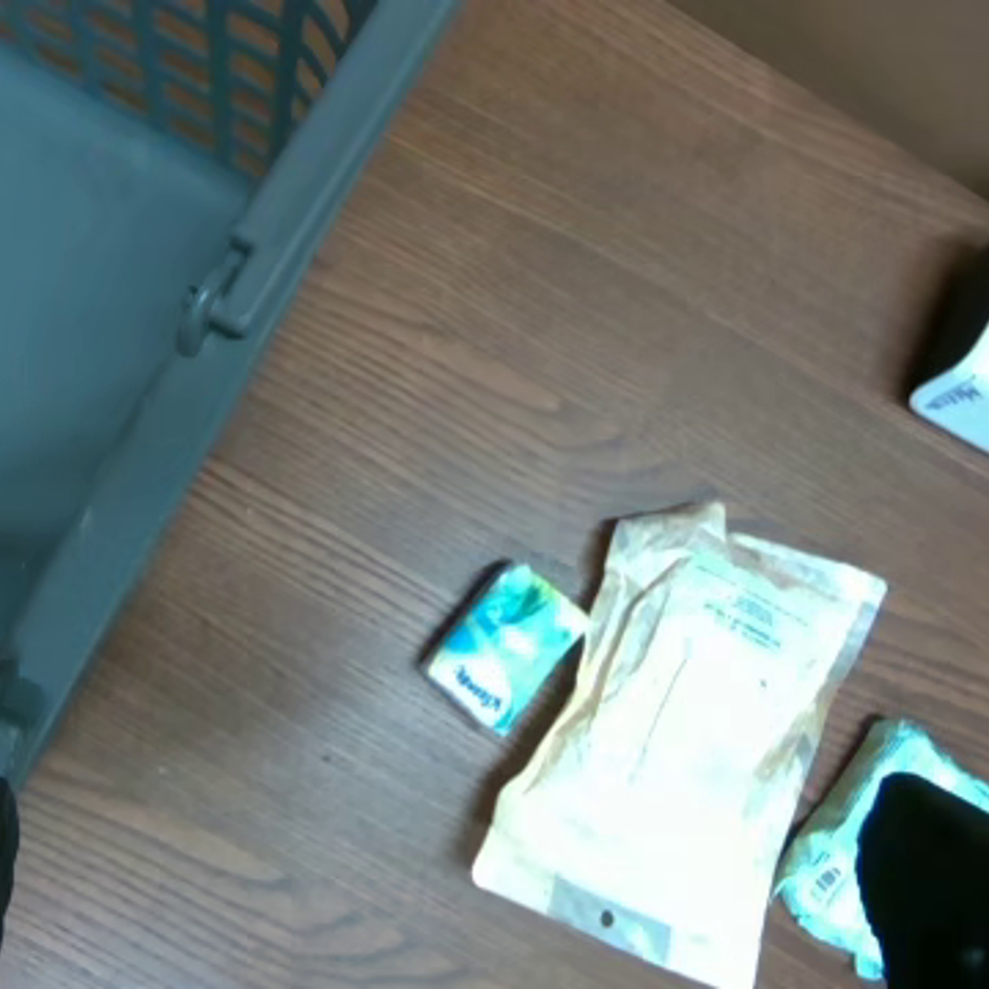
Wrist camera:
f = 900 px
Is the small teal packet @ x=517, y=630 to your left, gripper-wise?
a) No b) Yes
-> a
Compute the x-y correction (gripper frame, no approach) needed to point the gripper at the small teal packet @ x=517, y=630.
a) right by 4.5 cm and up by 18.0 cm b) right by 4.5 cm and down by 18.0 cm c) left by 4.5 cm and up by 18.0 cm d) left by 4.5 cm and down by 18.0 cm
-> b
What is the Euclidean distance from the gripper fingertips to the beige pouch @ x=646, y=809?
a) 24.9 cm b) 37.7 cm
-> b
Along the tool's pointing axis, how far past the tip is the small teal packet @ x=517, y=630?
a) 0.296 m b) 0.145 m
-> a
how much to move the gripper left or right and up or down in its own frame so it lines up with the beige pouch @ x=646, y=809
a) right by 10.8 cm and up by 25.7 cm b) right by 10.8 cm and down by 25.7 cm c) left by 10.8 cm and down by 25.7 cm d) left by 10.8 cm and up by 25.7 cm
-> b
